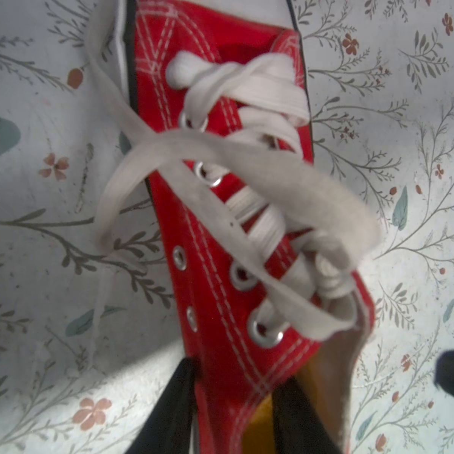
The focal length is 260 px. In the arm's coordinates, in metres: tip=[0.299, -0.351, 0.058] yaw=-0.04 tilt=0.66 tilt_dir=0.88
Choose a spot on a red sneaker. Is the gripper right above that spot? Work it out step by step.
Red sneaker: pixel (269, 235)
Where the gripper would land: (230, 371)
Offset right in the picture ≈ 0.004 m
Offset up in the picture ≈ 0.047 m
Picture right, in the arm's axes = (cos(yaw), sin(yaw)) = (cos(-0.04), sin(-0.04)) = (0.999, -0.040)
Picture up, in the arm's axes = (-sin(yaw), cos(yaw)) = (0.040, 0.999)
Move = offset right · picture right + offset up · picture up = 0.004 · (0.999, -0.040) + 0.047 · (0.040, 0.999) = (0.006, 0.047) m
Goal = tip + move = (0.299, -0.351) + (0.006, 0.047) = (0.305, -0.304) m
Distance to move = √(0.006² + 0.047²) = 0.047 m
Lined up (within 0.02 m)? 0.047 ≥ 0.02, so no
